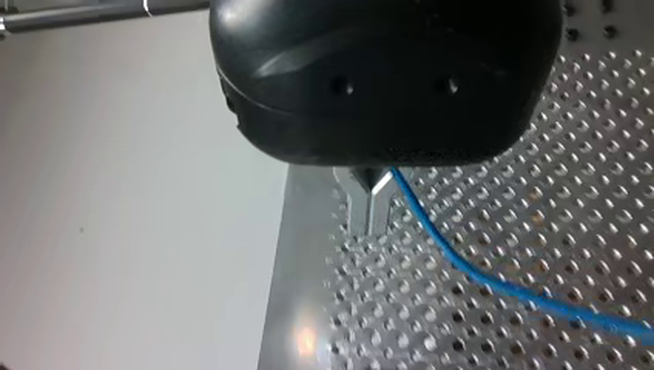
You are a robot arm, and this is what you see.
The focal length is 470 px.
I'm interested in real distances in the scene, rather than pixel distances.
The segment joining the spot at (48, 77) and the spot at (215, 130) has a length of 29.5cm.
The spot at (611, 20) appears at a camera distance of 42.5cm.
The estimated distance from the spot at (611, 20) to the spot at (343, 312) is 35.4cm.
